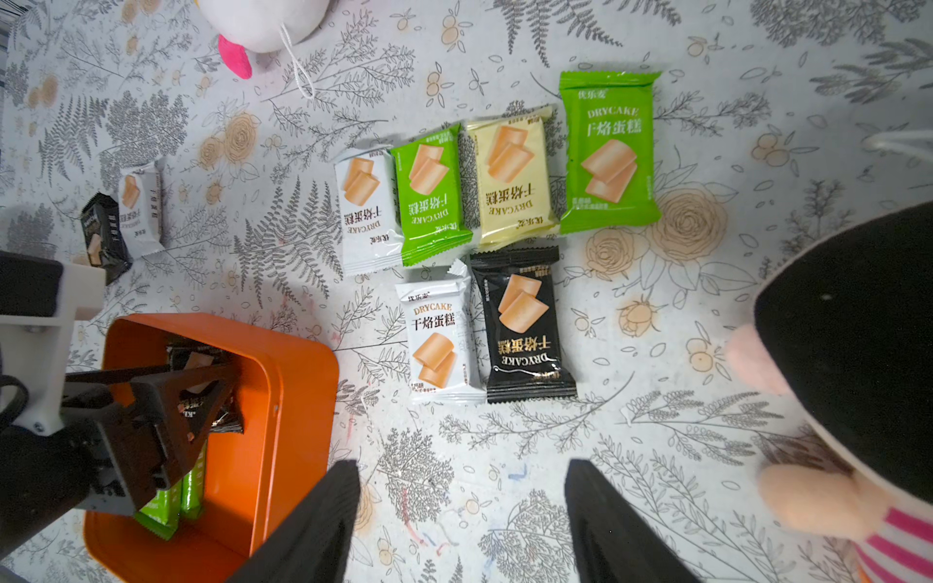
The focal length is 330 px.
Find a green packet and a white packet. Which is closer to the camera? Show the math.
Green packet: pixel (607, 98), depth ≈ 18.2 cm
White packet: pixel (435, 302), depth ≈ 21.4 cm
Comparison: 18.2 < 21.4
Answer: green packet
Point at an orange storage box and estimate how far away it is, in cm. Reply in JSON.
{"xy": [267, 466], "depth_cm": 20.5}
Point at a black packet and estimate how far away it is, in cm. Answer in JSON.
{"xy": [529, 375], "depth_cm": 19.4}
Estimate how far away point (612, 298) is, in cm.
19.4
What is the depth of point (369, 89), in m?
0.256
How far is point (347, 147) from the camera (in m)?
0.261
